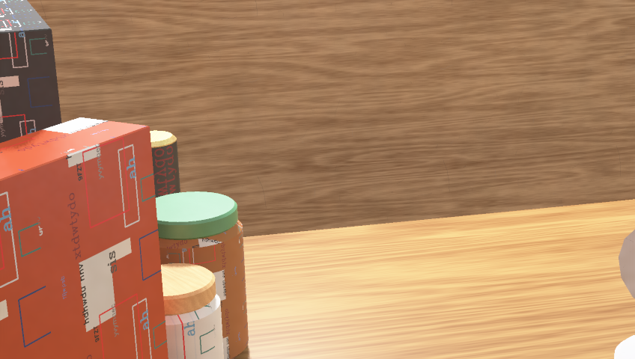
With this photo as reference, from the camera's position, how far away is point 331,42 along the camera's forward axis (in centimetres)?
133.9

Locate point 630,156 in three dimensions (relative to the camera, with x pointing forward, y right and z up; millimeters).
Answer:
(1484, 473, 34)

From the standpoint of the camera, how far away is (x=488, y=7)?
53.95 inches

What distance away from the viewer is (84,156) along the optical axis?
57.1 cm

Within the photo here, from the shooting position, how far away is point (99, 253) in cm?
59.3

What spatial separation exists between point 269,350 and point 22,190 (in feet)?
1.124

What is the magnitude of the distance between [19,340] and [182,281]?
6.99 inches

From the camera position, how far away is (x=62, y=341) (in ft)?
1.885

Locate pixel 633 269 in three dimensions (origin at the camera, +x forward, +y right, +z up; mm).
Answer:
(688, 221, -63)

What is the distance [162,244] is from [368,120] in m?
0.666

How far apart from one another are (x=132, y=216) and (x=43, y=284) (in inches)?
3.22

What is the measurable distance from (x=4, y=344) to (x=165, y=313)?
16.5 cm

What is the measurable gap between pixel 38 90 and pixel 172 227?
16.2cm

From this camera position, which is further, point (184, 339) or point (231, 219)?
point (231, 219)

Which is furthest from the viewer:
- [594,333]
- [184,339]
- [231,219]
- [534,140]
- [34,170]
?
[534,140]

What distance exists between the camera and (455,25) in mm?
1368

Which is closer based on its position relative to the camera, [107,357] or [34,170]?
[34,170]

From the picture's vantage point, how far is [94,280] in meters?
0.593

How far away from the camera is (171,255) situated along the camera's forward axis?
0.757 meters

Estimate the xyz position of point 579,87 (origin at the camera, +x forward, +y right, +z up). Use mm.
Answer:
(1434, 383, 134)

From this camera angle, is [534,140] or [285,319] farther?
[534,140]

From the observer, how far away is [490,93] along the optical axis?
1.408 metres

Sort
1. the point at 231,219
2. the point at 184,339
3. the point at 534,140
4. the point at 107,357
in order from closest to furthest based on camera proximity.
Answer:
the point at 107,357, the point at 184,339, the point at 231,219, the point at 534,140
